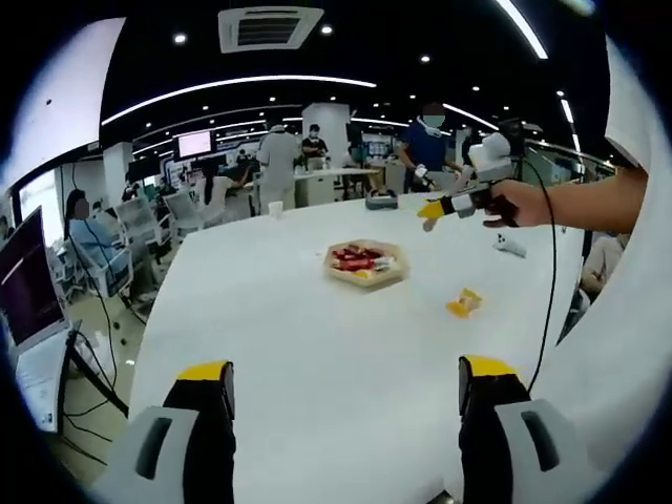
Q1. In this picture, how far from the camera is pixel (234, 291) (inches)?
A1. roughly 18.9 in

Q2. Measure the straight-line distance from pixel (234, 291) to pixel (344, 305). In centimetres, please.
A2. roughly 26.5 cm

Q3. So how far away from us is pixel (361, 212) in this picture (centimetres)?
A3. roughly 102.7 cm

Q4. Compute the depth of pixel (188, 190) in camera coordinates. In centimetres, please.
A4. roughly 175.5 cm

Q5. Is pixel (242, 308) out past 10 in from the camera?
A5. yes

